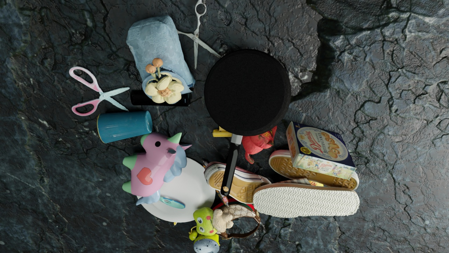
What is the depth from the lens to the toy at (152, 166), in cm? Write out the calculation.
Edge pixels: (179, 132), (179, 208)
Actual size across the view ≈ 20.4 cm
Apparent size = 208 - 132 = 76 px
Focal length ≈ 320 px
Depth = focal length * actual size / apparent size = 320 * 20.4 / 76 = 85.9 cm
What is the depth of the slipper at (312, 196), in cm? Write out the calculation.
Edge pixels: (253, 200), (358, 196)
Actual size across the view ≈ 28.2 cm
Apparent size = sqrt((358 - 253)^2 + (200 - 196)^2) = 105 px
Depth = focal length * actual size / apparent size = 320 * 28.2 / 105 = 85.9 cm
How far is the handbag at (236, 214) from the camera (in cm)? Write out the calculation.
Edge pixels: (212, 210), (256, 210)
Actual size across the view ≈ 13.3 cm
Apparent size = 256 - 212 = 44 px
Depth = focal length * actual size / apparent size = 320 * 13.3 / 44 = 96.7 cm
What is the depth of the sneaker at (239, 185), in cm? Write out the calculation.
Edge pixels: (210, 162), (269, 183)
Actual size across the view ≈ 17.2 cm
Apparent size = sqrt((269 - 210)^2 + (183 - 162)^2) = 63 px
Depth = focal length * actual size / apparent size = 320 * 17.2 / 63 = 87.4 cm
